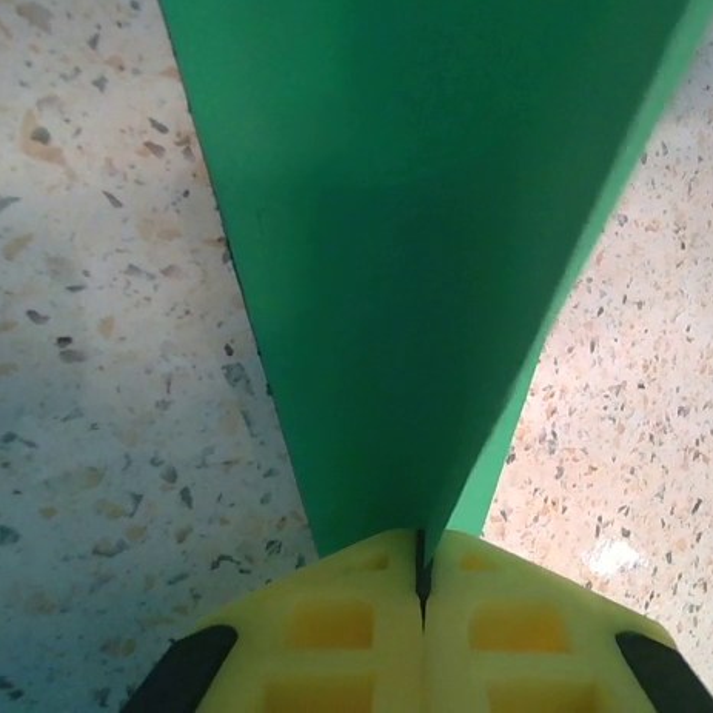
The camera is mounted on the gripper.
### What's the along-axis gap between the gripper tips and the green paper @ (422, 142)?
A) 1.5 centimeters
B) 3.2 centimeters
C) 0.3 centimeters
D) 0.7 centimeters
B

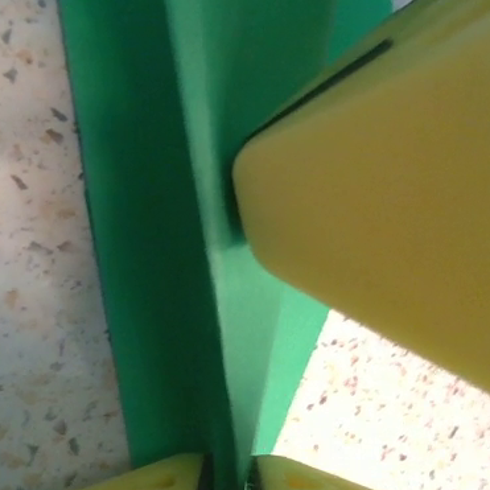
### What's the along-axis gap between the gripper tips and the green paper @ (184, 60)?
1.7 centimeters

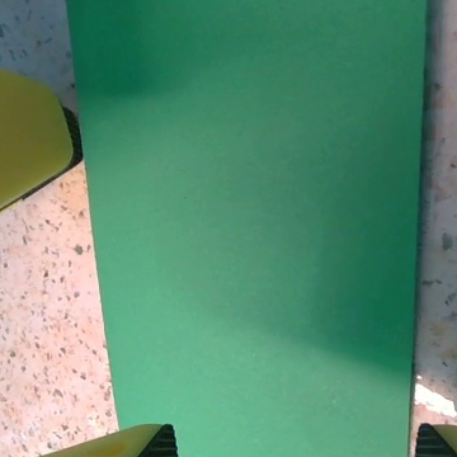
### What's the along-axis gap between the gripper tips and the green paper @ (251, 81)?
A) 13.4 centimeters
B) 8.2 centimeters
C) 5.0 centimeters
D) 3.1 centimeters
C

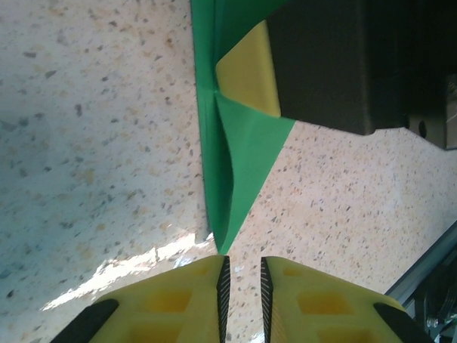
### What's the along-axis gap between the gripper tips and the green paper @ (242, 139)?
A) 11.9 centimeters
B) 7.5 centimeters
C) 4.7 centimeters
B

